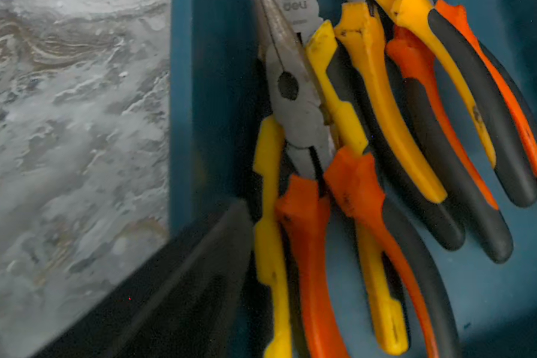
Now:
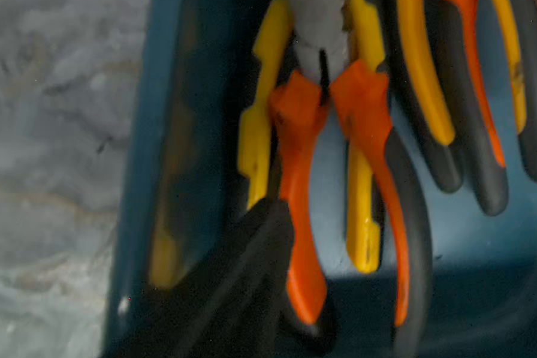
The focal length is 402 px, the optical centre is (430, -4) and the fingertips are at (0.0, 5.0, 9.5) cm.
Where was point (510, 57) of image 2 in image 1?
[468, 105]
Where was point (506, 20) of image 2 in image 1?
[454, 75]
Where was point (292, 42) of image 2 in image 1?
[285, 149]
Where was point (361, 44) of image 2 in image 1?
[344, 134]
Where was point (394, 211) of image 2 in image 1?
[405, 271]
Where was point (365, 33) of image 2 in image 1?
[346, 124]
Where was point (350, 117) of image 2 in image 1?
[347, 198]
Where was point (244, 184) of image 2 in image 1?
[267, 295]
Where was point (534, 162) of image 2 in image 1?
[516, 191]
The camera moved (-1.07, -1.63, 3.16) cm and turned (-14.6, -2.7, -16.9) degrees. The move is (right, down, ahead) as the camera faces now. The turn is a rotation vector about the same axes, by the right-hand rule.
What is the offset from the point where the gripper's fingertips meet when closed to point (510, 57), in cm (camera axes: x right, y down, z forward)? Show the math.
Same point in image 1: (468, 105)
Lens distortion: small, but non-square pixels can throw off triangulation
Depth ≈ 13.6 cm
Right of the camera = (x - centre x) × depth / focal length = (510 - 430) × 13.6 / 402 = 2.7 cm
Down from the camera = (y - centre y) × depth / focal length = (57 - (-4)) × 13.6 / 402 = 2.1 cm
From the fingertips = (right, down, depth) - fingertips = (2.7, 2.1, 13.6) - (0.0, 5.0, 9.5) = (2.7, -2.9, 4.1) cm
Between the fingers? no
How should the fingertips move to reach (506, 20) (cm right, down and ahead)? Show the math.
Same point in image 1: (454, 75)
Lens distortion: small
With the camera's turn undone = (454, 75) rotated by (14.6, 2.7, 16.9) degrees = (464, -21)
Shift in x = 464 - 506 = -42 px
Pixels from centre = 464 - 430 = 34 px
Depth = (focal length × move right - pixels from centre × move ahead) / shift = (402 × (-1.07) - 34 × 3.16) / (-42) = (-430.14 - 107.44) / (-42) = -537.58 / (-42) = 12.8 cm
Right of the camera = (x - centre x) × depth / focal length = (506 - 430) × 12.8 / 402 = 2.4 cm
Down from the camera = (y - centre y) × depth / focal length = (20 - (-4)) × 12.8 / 402 = 0.8 cm
From the fingertips = (right, down, depth) - fingertips = (2.4, 0.8, 12.8) - (0.0, 5.0, 9.5) = (2.4, -4.2, 3.3) cm
Between the fingers? no
